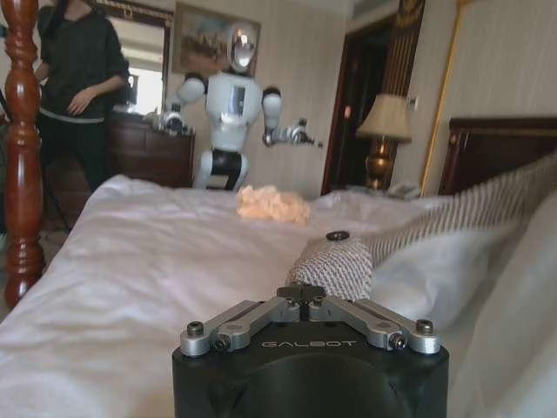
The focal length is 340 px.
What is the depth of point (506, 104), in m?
2.027
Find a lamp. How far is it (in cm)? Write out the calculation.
Position in the image: (385, 122)
Edges: (367, 169), (402, 96)
Apparent size = √((402 - 367)² + (169 - 96)²) = 81 px
Actual size ≈ 60.4 cm
Depth = focal length × actual size / apparent size = 340 × 60.4 / 81 = 253.5 cm
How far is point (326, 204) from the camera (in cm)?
186.7
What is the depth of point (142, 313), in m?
0.522
